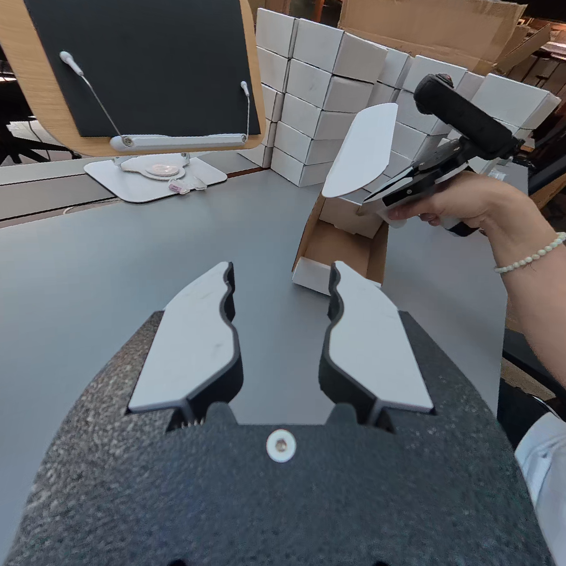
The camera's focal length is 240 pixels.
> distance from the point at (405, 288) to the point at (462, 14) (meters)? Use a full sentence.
The real-world distance between the point at (405, 288) and the point at (462, 14) is approximately 0.622 meters.
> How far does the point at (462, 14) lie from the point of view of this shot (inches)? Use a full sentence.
The point at (462, 14) sits 20.0 inches from the camera.
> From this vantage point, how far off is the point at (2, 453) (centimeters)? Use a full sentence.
The point at (2, 453) is at a depth of 16.3 centimeters.
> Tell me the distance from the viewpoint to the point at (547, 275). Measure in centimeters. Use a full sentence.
Looking through the camera, the point at (547, 275) is about 25.9 centimeters away.
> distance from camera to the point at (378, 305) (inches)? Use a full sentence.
From the viewpoint of this photo, the point at (378, 305) is 3.6 inches away.
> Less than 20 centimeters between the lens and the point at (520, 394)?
nope
